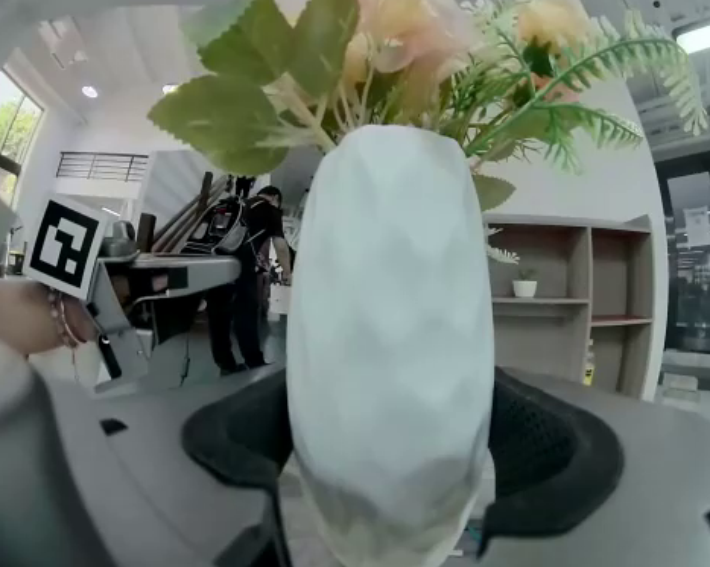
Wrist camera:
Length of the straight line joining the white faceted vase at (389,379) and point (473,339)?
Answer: 2.7 centimeters.
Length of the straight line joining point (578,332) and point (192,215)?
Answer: 484.7 centimeters.
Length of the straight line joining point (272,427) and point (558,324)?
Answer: 83.8 centimeters.
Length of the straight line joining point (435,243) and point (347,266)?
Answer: 2.4 centimeters.
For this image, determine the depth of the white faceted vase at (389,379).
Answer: 5.6 centimeters.
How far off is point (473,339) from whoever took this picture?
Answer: 6.0 centimeters.
